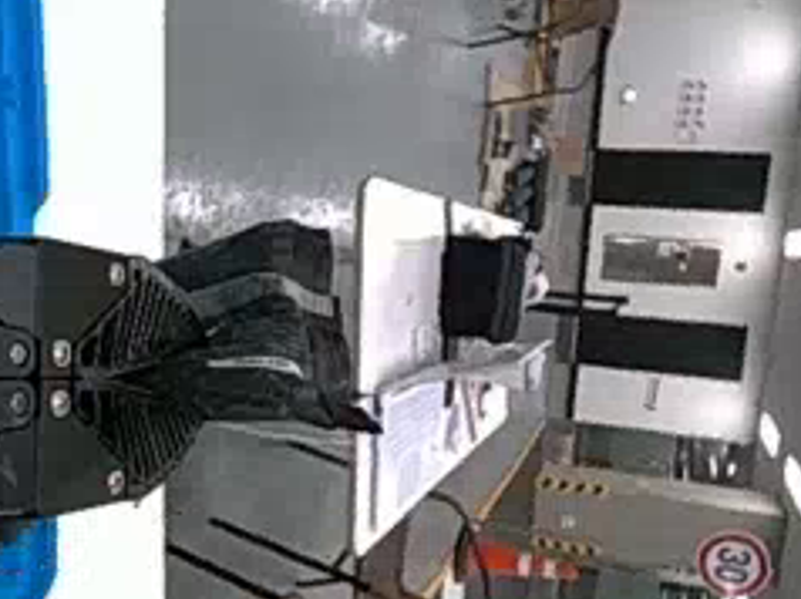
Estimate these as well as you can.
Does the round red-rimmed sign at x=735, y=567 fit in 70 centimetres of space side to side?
Yes
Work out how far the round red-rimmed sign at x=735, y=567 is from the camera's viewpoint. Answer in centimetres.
487
